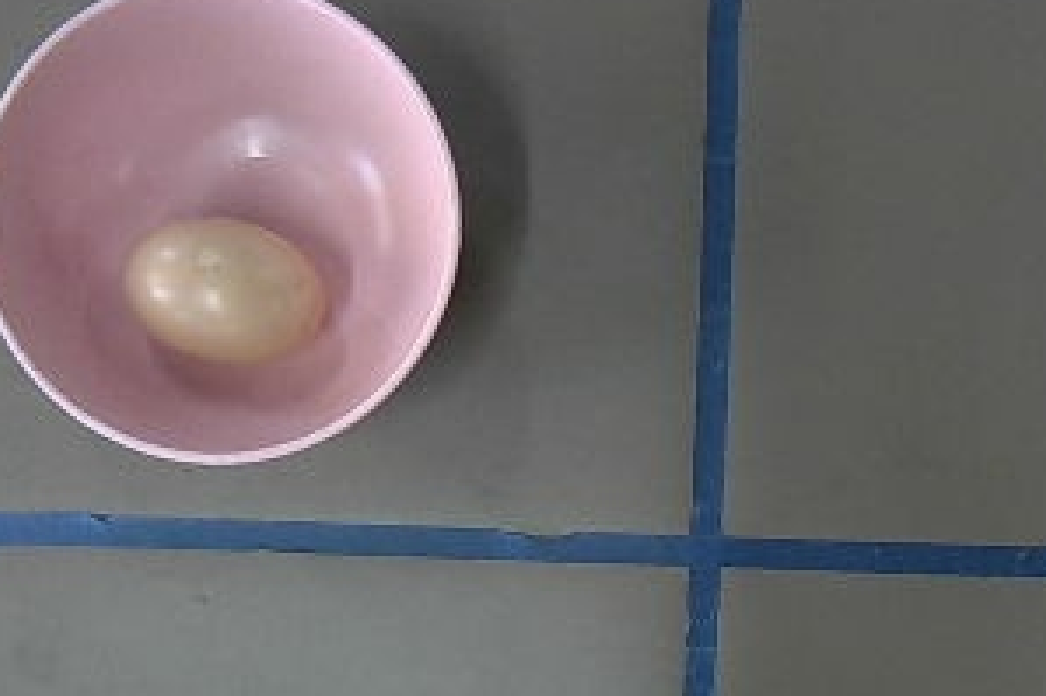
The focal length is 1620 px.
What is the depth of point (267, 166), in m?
0.495
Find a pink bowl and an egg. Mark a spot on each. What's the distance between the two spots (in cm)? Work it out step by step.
Pink bowl: at (197, 96), depth ≈ 48.0 cm
Egg: at (225, 292), depth ≈ 47.7 cm
Difference in the image plane ≈ 5.9 cm
Depth difference = 48.0 - 47.7 = 0.3 cm
Distance = √(difference in the image plane² + depth difference²) = √(5.9² + 0.3²) = 5.9 cm
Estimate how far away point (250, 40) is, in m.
0.462
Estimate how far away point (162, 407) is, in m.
0.474
